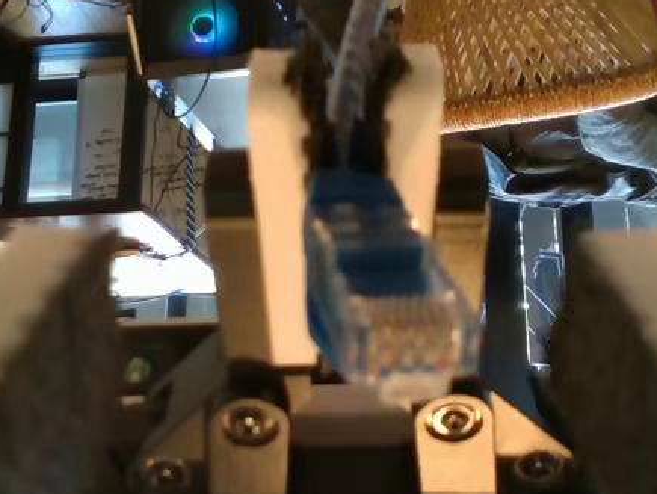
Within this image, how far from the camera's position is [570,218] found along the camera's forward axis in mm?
2618

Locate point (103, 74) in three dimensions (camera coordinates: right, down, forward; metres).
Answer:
(-0.624, -0.477, 2.585)

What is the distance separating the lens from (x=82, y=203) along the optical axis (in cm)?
169.1

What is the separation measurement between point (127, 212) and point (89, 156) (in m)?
0.916

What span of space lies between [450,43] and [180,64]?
52.1cm

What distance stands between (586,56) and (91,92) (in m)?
1.627

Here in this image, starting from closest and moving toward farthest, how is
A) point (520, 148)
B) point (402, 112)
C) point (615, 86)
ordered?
point (402, 112) < point (615, 86) < point (520, 148)

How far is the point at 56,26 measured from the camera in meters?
2.434

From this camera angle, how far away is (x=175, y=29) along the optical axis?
5.548 feet

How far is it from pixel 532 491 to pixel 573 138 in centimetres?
180.9

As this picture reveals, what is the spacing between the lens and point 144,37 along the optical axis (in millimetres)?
1692

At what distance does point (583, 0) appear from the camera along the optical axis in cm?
139.8

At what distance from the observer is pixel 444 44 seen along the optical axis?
1.426 meters

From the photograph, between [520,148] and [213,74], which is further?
[520,148]

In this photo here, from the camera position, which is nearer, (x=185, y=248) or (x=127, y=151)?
(x=185, y=248)

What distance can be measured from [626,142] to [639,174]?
210 millimetres

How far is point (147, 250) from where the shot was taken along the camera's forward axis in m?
1.870

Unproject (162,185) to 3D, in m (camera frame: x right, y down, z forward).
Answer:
(-0.438, -0.163, 2.442)

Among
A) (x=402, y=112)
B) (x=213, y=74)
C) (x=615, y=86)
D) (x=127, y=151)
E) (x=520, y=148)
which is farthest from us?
(x=127, y=151)

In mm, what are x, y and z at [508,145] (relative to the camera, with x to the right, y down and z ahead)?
(374, -211, 1907)

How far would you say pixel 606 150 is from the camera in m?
1.807

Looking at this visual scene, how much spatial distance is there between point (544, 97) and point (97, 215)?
83.6 centimetres

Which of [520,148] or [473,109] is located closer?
[473,109]
